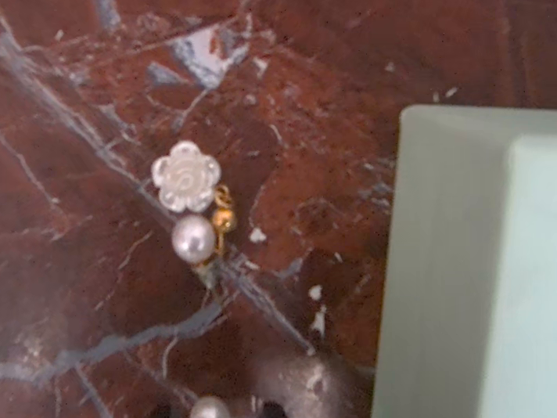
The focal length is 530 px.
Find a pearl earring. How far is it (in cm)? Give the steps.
Pixel: (185, 173)
Edges: (178, 142), (214, 261)
Size in the image = sqrt((214 - 178)^2 + (261 - 142)^2) = 124 px
True size: about 2.1 cm
Distance = focal length * true size / size in the image = 530 * 2.1 / 124 = 9.0 cm
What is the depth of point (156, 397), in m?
0.104
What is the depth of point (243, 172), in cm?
9.7
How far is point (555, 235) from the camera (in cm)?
6.2
